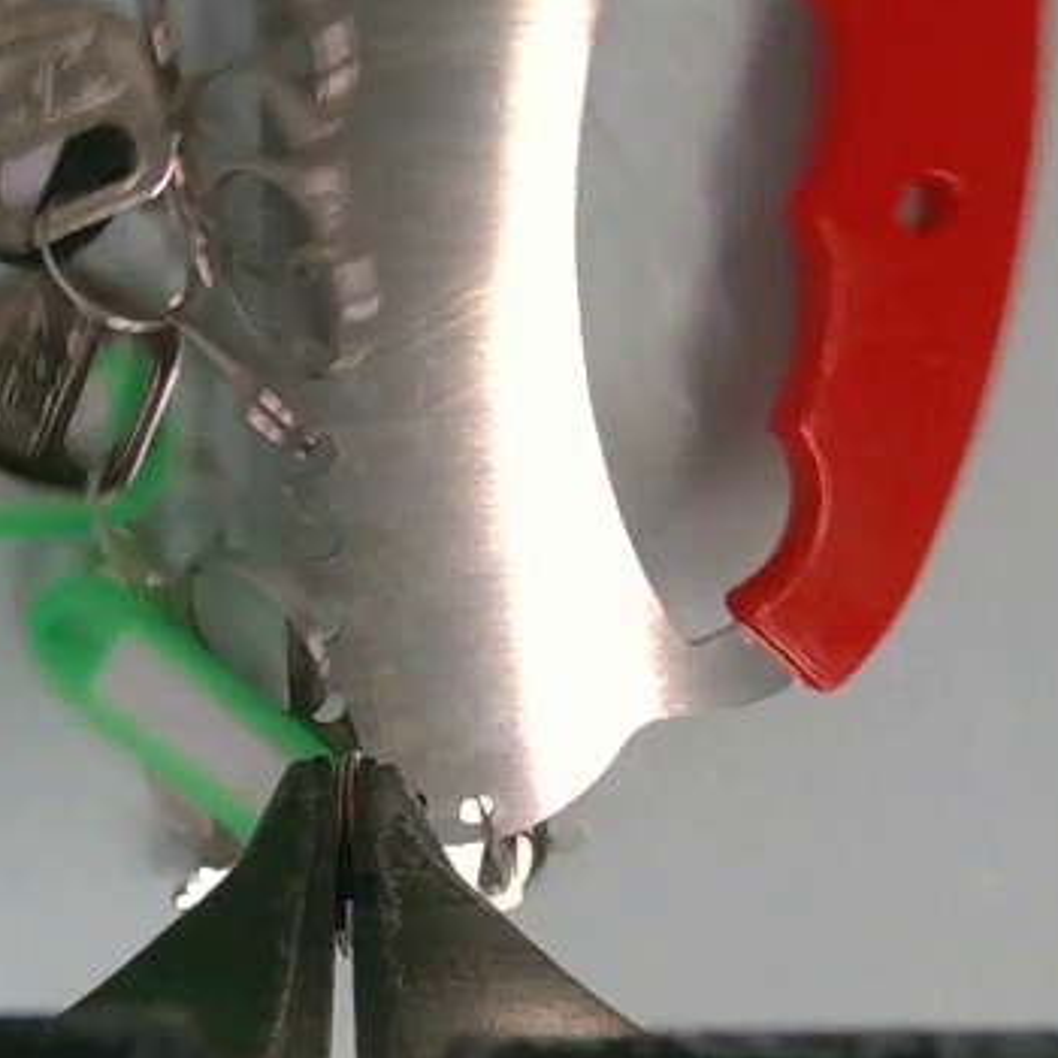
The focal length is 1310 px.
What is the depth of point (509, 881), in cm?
19.3
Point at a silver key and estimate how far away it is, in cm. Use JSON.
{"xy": [46, 74], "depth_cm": 13.3}
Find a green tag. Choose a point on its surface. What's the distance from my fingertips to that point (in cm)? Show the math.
Where the fingertips would meet: pixel (348, 794), depth ~ 14.9 cm
Green tag: pixel (125, 663), depth ~ 16.1 cm
Ahead = object depth - fingertip depth = 16.1 - 14.9 = 1.2 cm
Right of the fingertips ~ -2.8 cm
Down from the fingertips ~ -1.5 cm
Total distance = sqrt(ahead**2 + right**2 + down**2) = sqrt(1.2**2 + (-2.8)**2 + (-1.5)**2) = 3.4 cm
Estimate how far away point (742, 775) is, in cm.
20.0
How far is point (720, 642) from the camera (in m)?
0.178
